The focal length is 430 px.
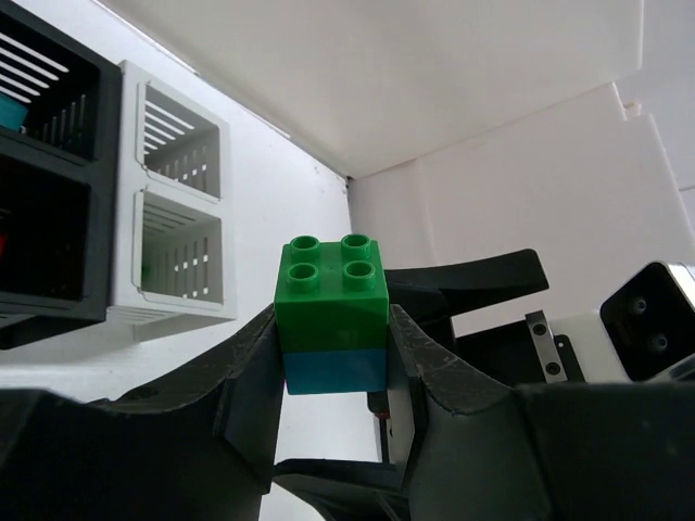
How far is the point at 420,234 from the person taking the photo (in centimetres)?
86.5

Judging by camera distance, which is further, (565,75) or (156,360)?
(565,75)

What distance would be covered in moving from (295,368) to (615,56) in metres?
0.788

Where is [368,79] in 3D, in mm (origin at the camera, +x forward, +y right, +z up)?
(659, 28, 291)

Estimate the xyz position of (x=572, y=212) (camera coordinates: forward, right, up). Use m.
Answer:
(0.731, 0.385, 0.094)

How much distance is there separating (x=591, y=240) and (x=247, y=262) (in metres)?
0.563

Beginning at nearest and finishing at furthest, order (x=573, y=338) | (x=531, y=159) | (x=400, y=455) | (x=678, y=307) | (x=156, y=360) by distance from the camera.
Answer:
(x=400, y=455)
(x=678, y=307)
(x=573, y=338)
(x=156, y=360)
(x=531, y=159)

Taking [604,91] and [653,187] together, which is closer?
[653,187]

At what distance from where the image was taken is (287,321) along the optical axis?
11.8cm

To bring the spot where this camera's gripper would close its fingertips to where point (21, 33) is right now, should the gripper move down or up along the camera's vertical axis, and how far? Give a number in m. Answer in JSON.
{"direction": "up", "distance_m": 0.161}

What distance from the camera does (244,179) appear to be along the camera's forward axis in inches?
24.06

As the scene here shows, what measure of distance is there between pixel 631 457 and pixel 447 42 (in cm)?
67.7

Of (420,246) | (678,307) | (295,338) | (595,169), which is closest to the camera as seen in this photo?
(295,338)

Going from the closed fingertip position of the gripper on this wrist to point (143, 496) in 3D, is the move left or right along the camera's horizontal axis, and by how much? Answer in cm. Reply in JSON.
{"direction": "left", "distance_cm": 2.0}

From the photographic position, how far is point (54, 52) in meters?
0.277

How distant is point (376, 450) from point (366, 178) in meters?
0.561

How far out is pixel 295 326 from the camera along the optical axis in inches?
4.70

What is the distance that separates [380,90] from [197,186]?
413 mm

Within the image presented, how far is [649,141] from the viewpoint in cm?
69.2

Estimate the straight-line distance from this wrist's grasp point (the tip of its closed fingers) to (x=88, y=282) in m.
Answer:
0.182

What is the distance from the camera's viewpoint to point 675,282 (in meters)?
0.168

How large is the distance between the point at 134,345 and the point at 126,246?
0.166 meters

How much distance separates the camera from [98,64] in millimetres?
293

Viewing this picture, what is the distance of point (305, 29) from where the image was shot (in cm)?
55.6

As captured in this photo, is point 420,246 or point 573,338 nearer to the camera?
point 573,338

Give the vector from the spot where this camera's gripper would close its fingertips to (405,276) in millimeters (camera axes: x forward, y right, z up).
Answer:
(43, 31, 12)

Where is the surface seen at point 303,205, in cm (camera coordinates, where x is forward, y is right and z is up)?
(73.2, -8.1, 10.5)
